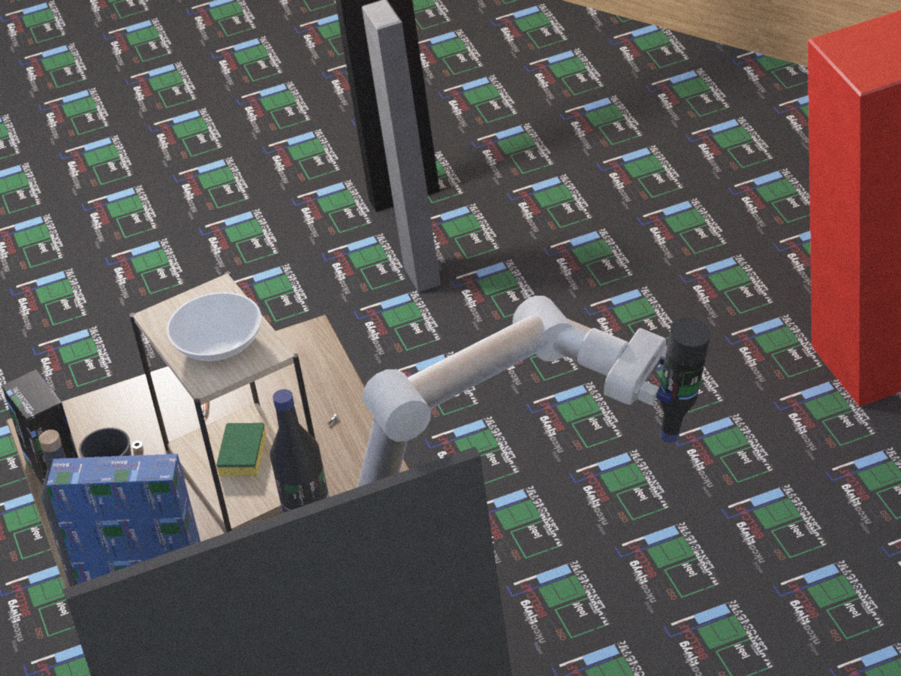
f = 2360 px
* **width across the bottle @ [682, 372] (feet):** 0.2
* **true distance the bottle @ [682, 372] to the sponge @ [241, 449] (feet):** 2.5
